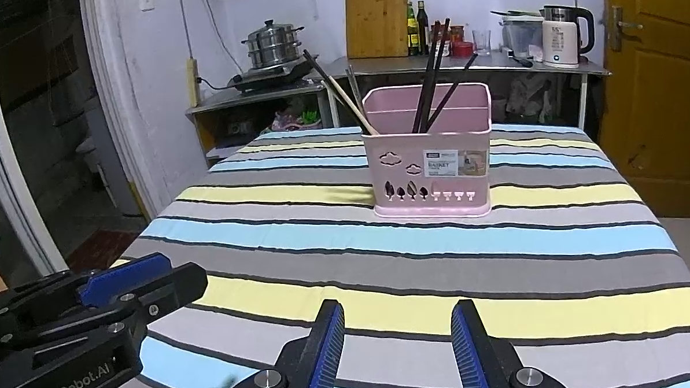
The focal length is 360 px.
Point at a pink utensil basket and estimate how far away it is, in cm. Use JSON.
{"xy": [434, 174], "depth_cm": 40.2}
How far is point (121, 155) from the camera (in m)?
1.267
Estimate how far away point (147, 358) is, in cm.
27.4
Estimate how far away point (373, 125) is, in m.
0.418
